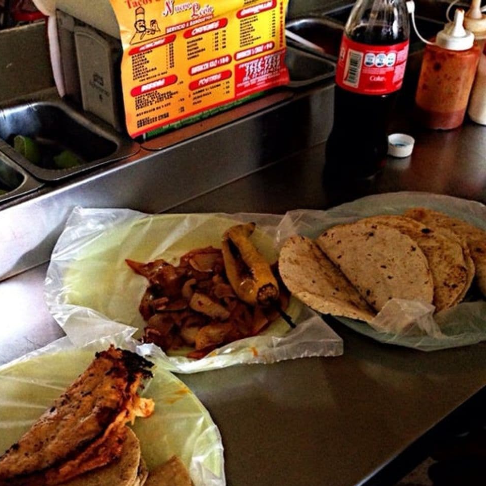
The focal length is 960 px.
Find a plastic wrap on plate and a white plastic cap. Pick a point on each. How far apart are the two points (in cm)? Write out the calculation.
Plastic wrap on plate: at (120, 291), depth ≈ 91.0 cm
White plastic cap: at (456, 34), depth ≈ 107.0 cm
Gap across the image ≈ 45.8 cm
Depth gap = 107.0 - 91.0 = 16.0 cm
Straight-line distance = sqrt(gap across the image^2 + depth gap^2) = sqrt(45.8^2 + 16.0^2) = 48.5 cm
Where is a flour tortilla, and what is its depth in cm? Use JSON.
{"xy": [379, 262], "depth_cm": 88.3}
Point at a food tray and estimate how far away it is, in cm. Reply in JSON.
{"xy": [51, 133], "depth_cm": 105.9}
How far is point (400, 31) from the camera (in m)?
0.97
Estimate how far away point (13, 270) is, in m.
0.94
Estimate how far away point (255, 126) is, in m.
1.04
